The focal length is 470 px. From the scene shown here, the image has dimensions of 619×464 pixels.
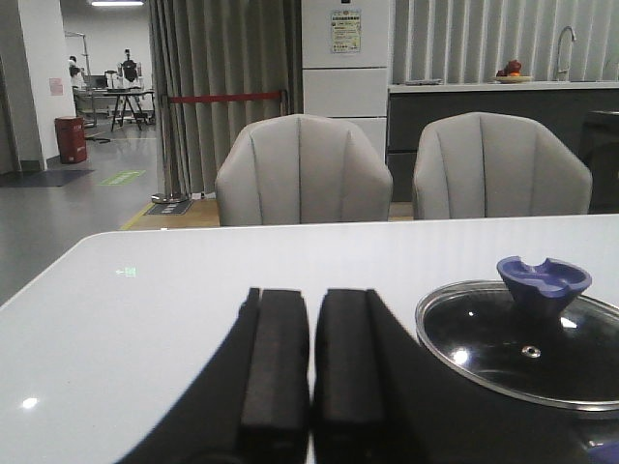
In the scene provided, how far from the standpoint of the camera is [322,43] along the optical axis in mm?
3012

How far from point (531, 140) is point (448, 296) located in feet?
3.561

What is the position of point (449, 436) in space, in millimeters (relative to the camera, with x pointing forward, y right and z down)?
(70, 20, 33)

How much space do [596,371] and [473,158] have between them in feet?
3.735

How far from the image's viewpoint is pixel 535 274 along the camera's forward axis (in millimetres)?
349

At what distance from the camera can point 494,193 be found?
54.03 inches

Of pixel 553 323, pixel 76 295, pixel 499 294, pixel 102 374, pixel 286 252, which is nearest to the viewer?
pixel 553 323

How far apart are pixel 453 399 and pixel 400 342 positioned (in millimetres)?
17

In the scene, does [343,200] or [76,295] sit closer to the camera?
[76,295]

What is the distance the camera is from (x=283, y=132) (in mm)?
1371

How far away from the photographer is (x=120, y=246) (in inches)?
31.14

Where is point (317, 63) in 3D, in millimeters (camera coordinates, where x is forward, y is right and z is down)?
(3062, 47, -948)

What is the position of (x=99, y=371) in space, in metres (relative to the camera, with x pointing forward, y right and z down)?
(0.461, -0.204, 0.156)

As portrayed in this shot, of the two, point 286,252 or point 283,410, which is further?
point 286,252

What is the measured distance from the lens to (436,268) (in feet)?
2.280

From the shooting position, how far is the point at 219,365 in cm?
8.7

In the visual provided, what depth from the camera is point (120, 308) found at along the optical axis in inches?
22.99

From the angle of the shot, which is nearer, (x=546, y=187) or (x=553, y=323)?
(x=553, y=323)

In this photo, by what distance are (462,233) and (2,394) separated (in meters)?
0.699

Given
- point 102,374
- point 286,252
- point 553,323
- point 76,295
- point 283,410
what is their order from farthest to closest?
1. point 286,252
2. point 76,295
3. point 102,374
4. point 553,323
5. point 283,410

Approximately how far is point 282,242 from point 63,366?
16.03 inches

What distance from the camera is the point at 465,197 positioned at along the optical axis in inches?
53.64

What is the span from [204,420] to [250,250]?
2.313ft
